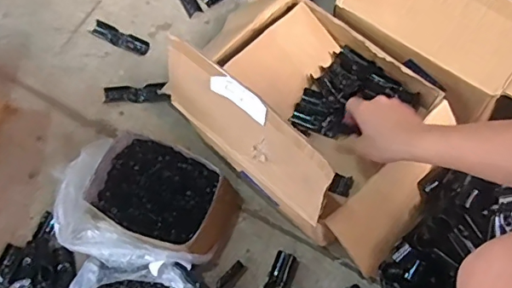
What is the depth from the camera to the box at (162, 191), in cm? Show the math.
Edge pixels: (98, 163), (231, 230)
True size parallel to the image plane: about 24.2 cm
Apparent size = sqrt((231 - 98)^2 + (230 - 163)^2) = 149 px
Focal length: about 490 px
Depth = focal length * true size / apparent size = 490 * 24.2 / 149 = 79.6 cm
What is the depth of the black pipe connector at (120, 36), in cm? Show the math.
Edge pixels: (92, 26), (149, 51)
True size parallel to the image plane: about 12.2 cm
Apparent size = sqrt((149 - 92)^2 + (51 - 26)^2) = 62 px
Depth = focal length * true size / apparent size = 490 * 12.2 / 62 = 96.4 cm
